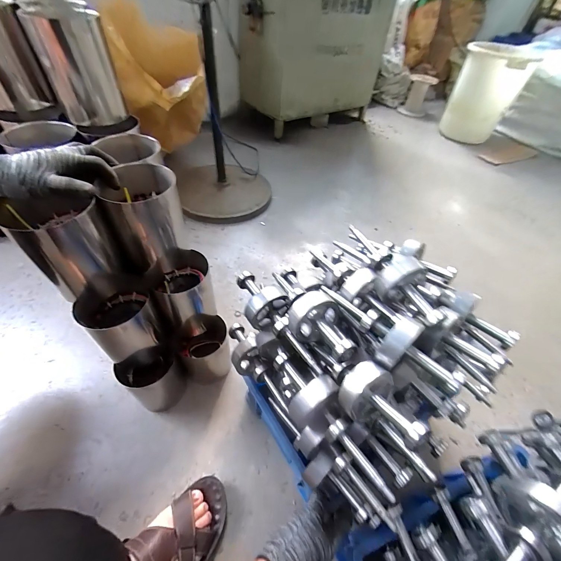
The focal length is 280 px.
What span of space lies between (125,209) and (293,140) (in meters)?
1.58

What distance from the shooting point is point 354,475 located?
15.16 inches

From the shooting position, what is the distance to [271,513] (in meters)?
0.56

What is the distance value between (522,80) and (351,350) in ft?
6.97

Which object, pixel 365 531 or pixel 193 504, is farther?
pixel 193 504

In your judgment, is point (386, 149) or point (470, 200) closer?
point (470, 200)

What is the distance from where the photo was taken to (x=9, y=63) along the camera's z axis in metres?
0.56

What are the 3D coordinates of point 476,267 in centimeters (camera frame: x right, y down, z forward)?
(79.2, -5.3, 111.5)

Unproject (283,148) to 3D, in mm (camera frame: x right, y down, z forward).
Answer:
(19, -776, 1623)

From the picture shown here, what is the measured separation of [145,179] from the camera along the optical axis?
0.50 m

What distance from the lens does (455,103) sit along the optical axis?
66.85 inches

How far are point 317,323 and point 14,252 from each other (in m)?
1.10

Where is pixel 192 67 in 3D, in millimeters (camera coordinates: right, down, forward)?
(-331, -797, 1034)

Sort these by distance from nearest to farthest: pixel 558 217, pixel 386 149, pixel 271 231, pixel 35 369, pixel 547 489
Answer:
pixel 547 489 → pixel 35 369 → pixel 271 231 → pixel 558 217 → pixel 386 149

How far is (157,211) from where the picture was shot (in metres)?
0.47

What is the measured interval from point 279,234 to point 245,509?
0.88 meters

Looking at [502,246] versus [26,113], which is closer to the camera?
[26,113]

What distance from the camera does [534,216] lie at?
1.31 meters

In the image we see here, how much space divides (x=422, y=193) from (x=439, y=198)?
3.27 inches

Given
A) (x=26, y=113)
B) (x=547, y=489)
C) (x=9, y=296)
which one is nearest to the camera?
(x=547, y=489)

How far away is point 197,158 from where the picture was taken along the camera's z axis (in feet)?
4.83

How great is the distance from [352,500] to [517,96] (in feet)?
7.57

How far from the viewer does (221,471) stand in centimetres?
60.4
